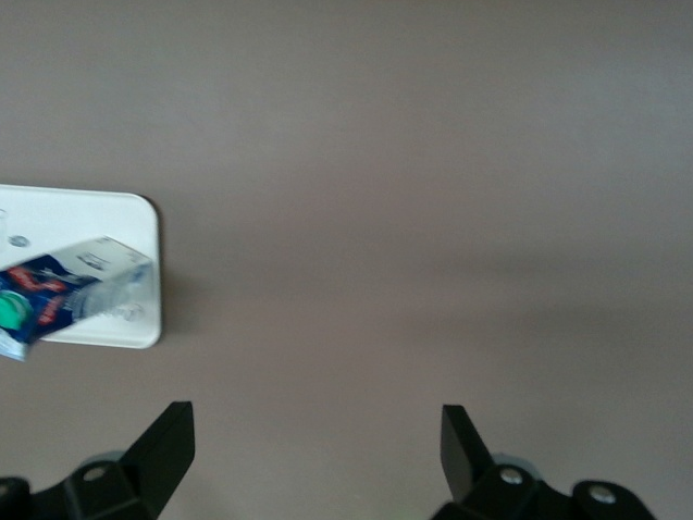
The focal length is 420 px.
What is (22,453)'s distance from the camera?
66.6 centimetres

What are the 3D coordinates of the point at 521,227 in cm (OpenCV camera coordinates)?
(22.9, -4.2, 54.7)

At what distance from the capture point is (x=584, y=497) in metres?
0.095

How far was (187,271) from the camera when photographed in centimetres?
58.6

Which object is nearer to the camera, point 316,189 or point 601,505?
point 601,505

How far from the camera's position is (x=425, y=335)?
585 millimetres

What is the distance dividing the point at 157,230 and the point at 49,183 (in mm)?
162

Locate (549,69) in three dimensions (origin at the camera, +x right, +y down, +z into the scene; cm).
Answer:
(24.7, -23.2, 50.5)

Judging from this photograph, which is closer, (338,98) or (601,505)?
(601,505)

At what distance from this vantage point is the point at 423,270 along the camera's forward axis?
1.857ft

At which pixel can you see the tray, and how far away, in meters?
(79, 211), 0.572 meters

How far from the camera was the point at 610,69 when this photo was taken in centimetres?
50.1

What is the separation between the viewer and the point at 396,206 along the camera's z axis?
1.806ft

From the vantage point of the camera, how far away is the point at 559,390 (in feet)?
1.936

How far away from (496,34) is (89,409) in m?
0.775

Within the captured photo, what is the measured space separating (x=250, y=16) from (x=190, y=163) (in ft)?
0.644

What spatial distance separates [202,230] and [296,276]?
0.142 metres
